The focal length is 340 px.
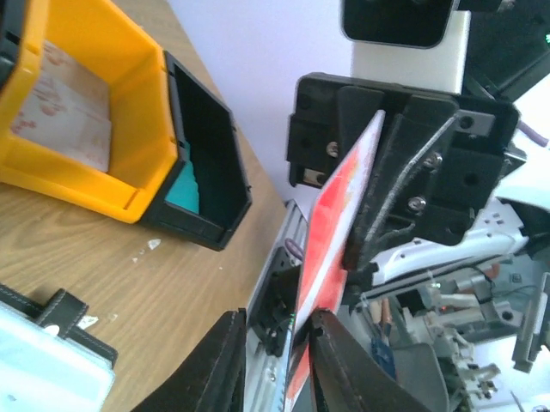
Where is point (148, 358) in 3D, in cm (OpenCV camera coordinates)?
(-10.2, 12.1, 27.2)

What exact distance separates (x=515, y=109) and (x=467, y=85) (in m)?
0.065

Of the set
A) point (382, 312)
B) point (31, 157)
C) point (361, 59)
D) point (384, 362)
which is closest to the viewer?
point (361, 59)

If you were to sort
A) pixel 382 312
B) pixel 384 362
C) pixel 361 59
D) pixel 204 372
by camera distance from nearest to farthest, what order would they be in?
pixel 204 372, pixel 361 59, pixel 384 362, pixel 382 312

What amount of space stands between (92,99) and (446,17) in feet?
1.002

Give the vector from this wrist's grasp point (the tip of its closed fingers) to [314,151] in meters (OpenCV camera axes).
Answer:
(0.020, -0.064, 0.076)

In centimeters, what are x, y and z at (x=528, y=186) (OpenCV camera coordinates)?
(23.5, -2.1, 30.7)

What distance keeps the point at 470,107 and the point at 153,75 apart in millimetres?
281

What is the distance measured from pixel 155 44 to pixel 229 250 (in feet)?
0.842

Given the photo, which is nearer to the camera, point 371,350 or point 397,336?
point 371,350

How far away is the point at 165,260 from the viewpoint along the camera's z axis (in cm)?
33.6

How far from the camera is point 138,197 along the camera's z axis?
27.0 centimetres

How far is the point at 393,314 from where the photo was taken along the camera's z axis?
1.317m

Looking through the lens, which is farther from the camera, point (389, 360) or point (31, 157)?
point (389, 360)

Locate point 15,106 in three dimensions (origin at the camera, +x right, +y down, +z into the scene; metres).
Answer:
(-0.144, -0.058, 0.186)

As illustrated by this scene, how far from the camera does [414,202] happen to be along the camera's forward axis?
145 mm

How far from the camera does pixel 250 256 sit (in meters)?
0.499

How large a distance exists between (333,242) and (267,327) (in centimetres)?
37.7

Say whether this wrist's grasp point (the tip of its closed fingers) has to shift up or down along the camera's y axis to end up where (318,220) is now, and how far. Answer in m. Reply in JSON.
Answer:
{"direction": "up", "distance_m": 0.032}

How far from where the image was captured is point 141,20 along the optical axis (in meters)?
0.497

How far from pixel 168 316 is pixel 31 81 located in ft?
0.699

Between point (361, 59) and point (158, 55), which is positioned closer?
point (361, 59)

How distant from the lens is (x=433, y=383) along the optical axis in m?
0.903

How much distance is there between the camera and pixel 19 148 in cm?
19.9

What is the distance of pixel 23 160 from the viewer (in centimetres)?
20.4

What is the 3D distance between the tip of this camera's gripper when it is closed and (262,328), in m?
0.354

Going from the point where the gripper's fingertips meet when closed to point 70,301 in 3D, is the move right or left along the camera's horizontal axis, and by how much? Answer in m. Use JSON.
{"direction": "left", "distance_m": 0.132}
